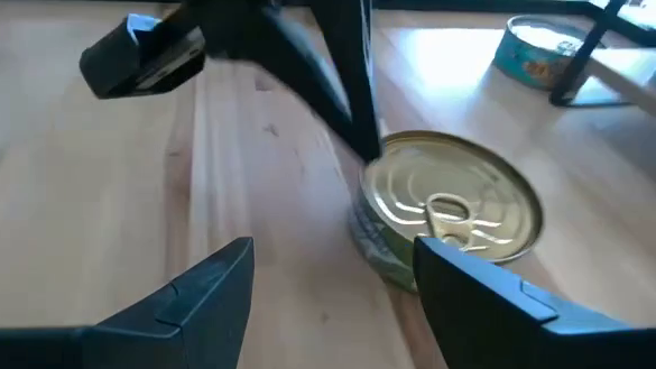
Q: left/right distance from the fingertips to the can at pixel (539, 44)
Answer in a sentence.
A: The sideways correction needed to align the end effector with the can at pixel (539, 44) is 7.6 inches to the right.
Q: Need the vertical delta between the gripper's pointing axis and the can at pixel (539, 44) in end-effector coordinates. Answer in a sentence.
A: To bring the jaws onto the can at pixel (539, 44) vertically in the wrist view, the gripper should travel 2.5 inches up.
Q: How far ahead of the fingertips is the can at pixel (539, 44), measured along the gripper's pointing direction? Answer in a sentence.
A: Depth-wise, along the approach, the can at pixel (539, 44) lies in front of the fingers by 9.6 inches.
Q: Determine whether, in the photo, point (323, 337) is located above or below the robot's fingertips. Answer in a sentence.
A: In the photo, point (323, 337) is below the robot's fingertips.
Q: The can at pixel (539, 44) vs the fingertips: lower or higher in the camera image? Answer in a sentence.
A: The can at pixel (539, 44) is higher in the camera image.
